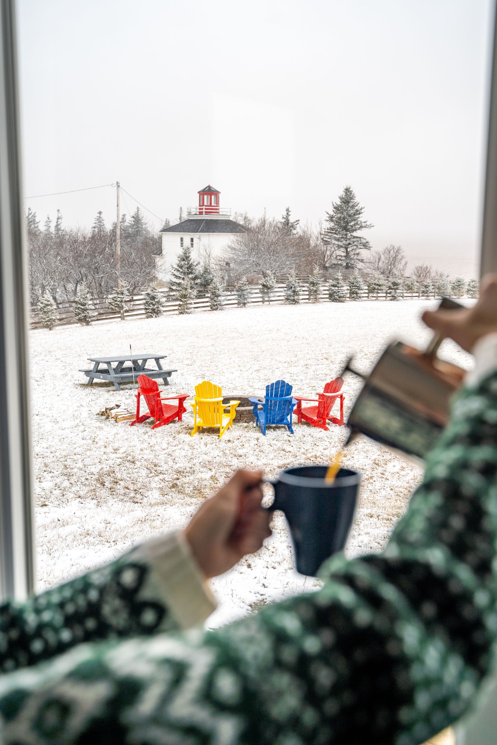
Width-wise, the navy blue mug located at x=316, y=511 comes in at 0.113 m.
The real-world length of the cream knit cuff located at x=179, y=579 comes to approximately 0.084 m.
